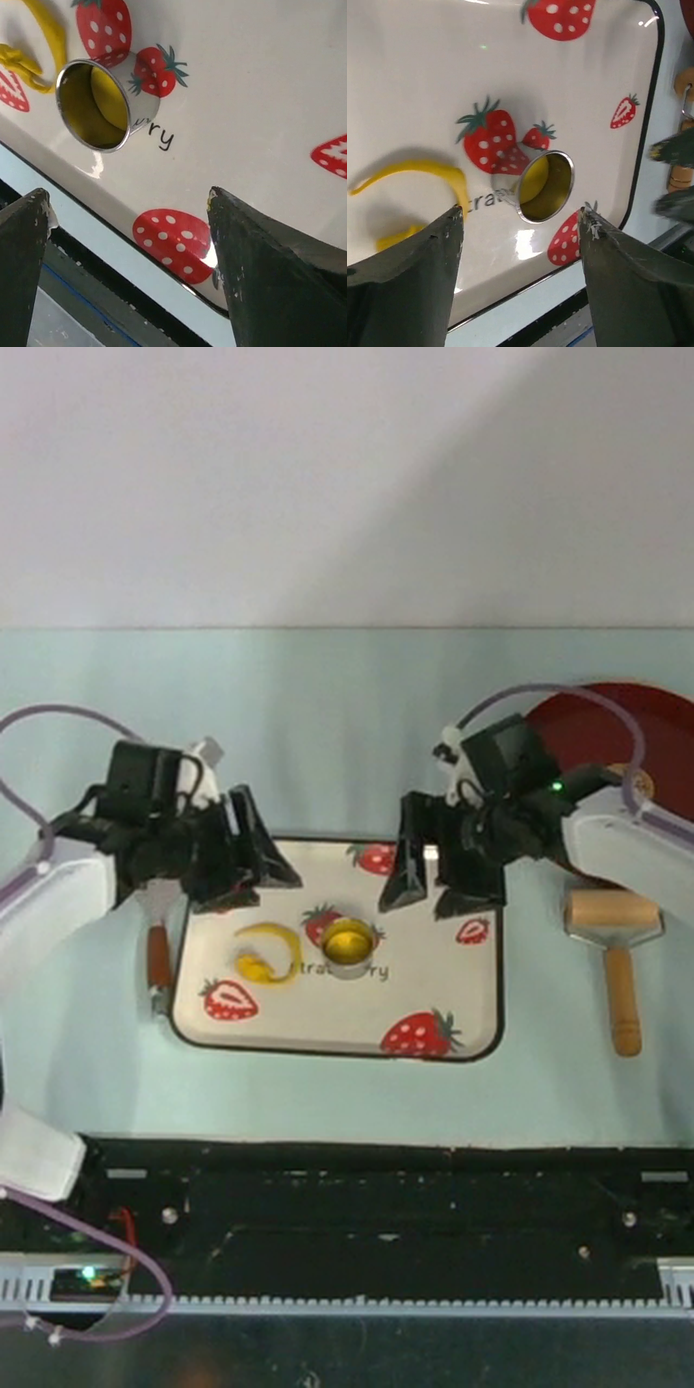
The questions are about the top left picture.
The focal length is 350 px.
The lateral shift required before the jaws line up with the dough located at [53, 33] is 2.1 in left.
To line up with the round yellow wrapper located at [111, 97], the gripper must shift left.
The round yellow wrapper located at [111, 97] lies ahead of the gripper tips, along the gripper axis, by 3.9 in.
Moving straight along its axis, the tool tip reaches the level of the dough located at [53, 33] after 5.4 in.
